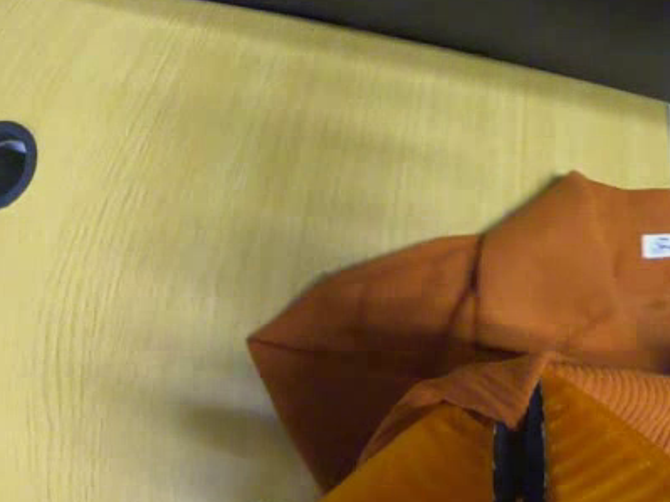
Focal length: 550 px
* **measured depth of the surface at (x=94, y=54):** 31.0 cm
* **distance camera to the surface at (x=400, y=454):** 11.1 cm
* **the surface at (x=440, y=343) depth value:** 26.6 cm
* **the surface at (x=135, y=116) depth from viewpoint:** 30.0 cm
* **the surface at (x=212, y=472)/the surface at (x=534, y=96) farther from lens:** The surface at (x=534, y=96)
